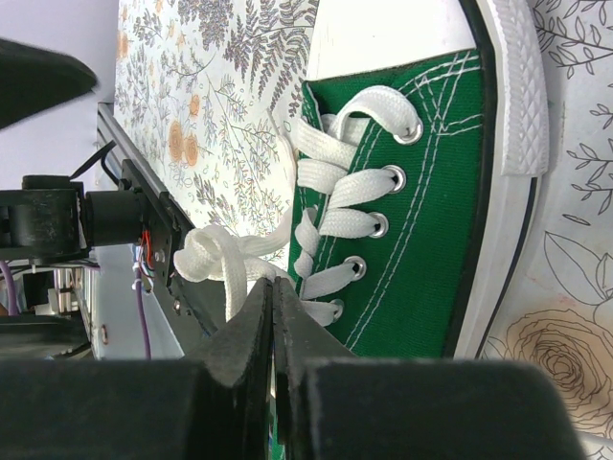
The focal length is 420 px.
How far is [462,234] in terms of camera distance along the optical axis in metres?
0.135

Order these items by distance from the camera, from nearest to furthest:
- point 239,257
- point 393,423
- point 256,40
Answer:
1. point 393,423
2. point 239,257
3. point 256,40

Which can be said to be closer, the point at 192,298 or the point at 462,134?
the point at 462,134

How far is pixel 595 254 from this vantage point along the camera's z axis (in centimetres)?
13.1

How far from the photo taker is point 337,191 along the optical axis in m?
0.146

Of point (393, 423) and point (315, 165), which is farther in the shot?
point (315, 165)

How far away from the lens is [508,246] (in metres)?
0.137

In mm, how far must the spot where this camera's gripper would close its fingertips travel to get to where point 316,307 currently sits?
18

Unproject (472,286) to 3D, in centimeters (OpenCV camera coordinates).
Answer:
(5.3, 1.8, 13.7)

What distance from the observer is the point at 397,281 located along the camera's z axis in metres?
0.147

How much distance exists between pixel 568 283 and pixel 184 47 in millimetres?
350

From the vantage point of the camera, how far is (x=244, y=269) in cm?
15.3

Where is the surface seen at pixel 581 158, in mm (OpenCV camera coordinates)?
(84, -22, 132)

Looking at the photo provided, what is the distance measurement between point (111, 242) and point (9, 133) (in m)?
0.346

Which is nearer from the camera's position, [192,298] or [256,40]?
[256,40]

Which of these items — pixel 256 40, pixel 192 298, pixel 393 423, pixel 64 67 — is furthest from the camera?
pixel 192 298

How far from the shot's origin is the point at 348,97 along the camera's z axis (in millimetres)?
149

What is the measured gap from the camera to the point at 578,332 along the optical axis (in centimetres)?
13.6

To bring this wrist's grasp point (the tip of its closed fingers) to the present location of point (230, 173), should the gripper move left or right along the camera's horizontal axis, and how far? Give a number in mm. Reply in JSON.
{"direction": "left", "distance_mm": 46}

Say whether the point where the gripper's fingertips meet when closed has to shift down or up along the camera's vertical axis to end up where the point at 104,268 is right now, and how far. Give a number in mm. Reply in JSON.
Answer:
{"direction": "down", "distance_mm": 51}

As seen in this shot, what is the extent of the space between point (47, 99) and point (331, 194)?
103 mm

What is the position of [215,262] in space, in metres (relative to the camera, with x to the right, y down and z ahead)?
(-0.035, 0.012, 0.159)

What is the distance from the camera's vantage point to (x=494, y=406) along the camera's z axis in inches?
1.28

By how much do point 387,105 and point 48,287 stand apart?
145.9 cm

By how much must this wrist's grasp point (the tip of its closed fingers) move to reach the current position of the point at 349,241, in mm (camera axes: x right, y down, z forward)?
(27, -16, 1)

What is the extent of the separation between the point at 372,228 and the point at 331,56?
6.5 centimetres

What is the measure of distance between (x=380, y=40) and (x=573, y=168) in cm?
7.2
